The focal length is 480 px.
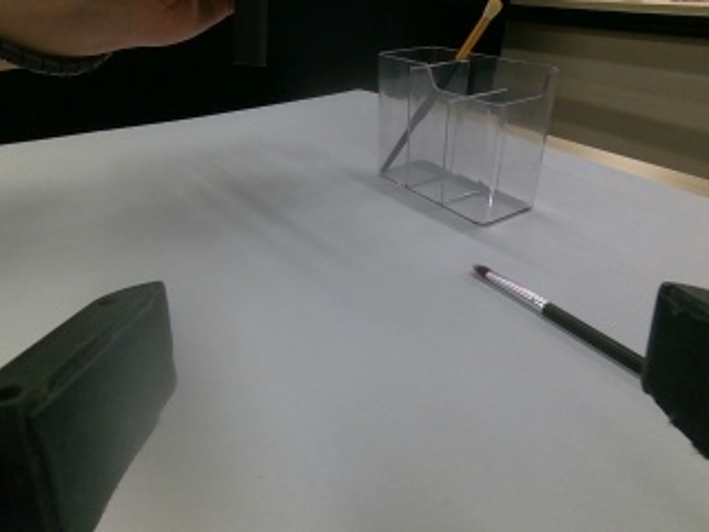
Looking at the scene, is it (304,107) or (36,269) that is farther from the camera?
(304,107)

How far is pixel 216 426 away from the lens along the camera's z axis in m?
0.20

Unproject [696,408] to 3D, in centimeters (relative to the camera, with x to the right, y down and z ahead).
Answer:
(5.6, 2.3, 7.7)

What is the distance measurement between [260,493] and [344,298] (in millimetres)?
121

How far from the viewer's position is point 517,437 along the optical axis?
18.8 cm

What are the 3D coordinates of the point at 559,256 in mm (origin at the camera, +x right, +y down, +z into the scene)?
(131, -6, 304)

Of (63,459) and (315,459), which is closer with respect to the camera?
(63,459)

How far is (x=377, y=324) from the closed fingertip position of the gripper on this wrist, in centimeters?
14.0

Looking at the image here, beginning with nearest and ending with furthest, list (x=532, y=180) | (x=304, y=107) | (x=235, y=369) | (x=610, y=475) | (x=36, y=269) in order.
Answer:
(x=610, y=475)
(x=235, y=369)
(x=36, y=269)
(x=532, y=180)
(x=304, y=107)

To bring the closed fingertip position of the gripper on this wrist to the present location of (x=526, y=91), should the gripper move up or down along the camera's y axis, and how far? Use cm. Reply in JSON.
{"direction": "up", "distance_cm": 12.7}

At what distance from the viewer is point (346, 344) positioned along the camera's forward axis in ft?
0.78

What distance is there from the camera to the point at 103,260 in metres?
0.31

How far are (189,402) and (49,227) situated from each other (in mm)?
227

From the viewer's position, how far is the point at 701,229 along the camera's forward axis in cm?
33.0

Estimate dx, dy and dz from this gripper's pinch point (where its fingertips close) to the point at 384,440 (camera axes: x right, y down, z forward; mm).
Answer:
(1, 62, 77)

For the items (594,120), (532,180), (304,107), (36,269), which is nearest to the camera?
(36,269)

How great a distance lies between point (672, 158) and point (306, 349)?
1.50m

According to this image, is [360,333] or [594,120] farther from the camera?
[594,120]

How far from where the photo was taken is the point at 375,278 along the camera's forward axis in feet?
0.94

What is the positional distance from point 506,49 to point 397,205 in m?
1.52

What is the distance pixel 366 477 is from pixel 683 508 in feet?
0.36

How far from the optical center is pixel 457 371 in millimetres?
219

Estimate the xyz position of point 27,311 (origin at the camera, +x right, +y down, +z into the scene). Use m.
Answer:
(-0.181, 0.025, 0.269)

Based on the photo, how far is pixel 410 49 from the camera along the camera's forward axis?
38.6 cm

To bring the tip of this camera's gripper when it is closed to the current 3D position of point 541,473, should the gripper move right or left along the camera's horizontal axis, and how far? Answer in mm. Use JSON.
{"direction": "right", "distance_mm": 58}

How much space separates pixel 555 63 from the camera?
1523 mm

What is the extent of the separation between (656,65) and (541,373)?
1.45m
